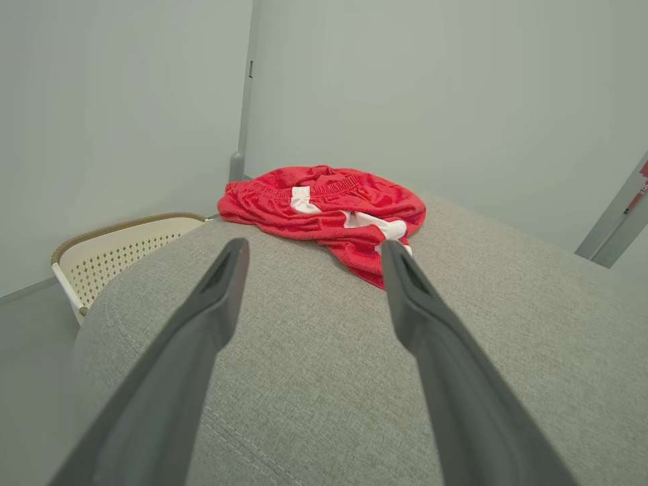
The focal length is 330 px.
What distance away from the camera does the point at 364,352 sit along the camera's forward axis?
0.829 ft

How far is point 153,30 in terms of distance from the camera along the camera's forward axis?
19.73 inches

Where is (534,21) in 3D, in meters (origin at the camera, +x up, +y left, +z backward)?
(0.428, -0.407, -0.632)

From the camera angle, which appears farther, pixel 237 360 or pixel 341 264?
pixel 341 264

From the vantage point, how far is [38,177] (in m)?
0.453

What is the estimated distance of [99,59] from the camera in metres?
0.451

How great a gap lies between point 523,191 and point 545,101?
191 mm

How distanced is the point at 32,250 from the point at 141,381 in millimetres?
615

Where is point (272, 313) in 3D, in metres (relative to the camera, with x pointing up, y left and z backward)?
(-0.056, 0.041, -0.263)

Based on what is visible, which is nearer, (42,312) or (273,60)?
(42,312)

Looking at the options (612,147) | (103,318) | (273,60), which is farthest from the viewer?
(273,60)

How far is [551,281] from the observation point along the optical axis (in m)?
0.377

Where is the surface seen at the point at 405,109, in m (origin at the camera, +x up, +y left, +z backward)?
(0.328, -0.198, -0.805)

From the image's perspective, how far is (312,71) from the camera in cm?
86.7

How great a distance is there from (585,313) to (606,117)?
52.1 cm

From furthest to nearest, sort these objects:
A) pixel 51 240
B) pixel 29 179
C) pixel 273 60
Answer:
pixel 273 60, pixel 51 240, pixel 29 179

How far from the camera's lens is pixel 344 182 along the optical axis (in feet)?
1.322

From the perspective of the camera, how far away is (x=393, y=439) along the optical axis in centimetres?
21.2

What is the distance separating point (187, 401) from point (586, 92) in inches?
33.52

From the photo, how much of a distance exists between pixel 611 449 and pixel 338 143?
826 mm

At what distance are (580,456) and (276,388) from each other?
20.3 centimetres

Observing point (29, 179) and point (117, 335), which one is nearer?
point (117, 335)

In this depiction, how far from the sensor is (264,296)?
276 millimetres
